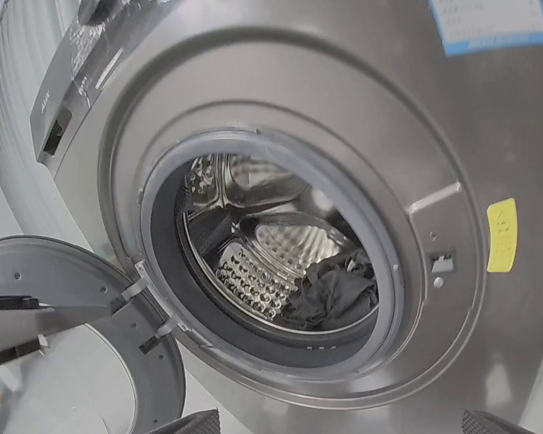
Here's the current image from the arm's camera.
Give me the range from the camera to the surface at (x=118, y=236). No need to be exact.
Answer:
0.37m
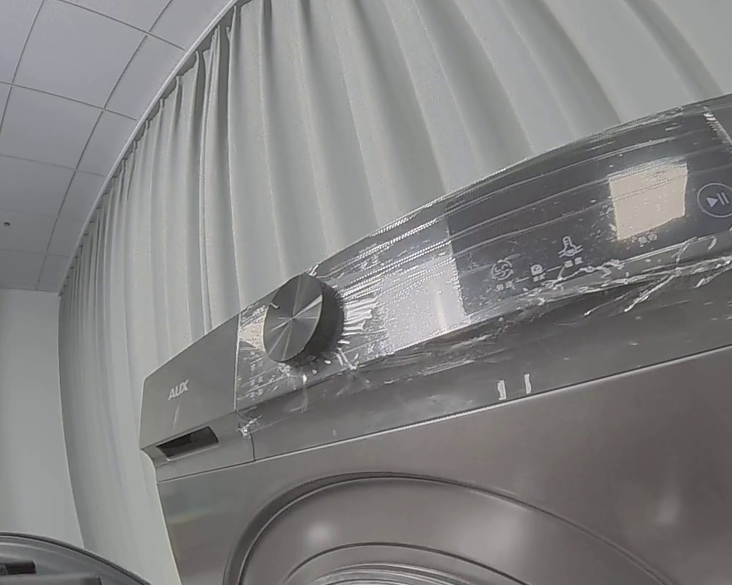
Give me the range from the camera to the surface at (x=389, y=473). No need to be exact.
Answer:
0.20m
